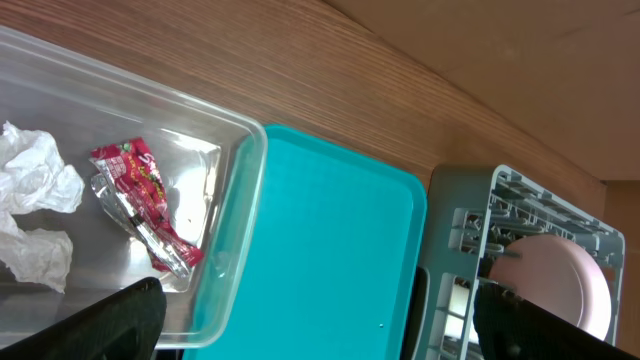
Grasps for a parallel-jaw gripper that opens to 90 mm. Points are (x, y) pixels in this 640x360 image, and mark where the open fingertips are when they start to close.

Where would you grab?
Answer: [[98, 230], [182, 192]]

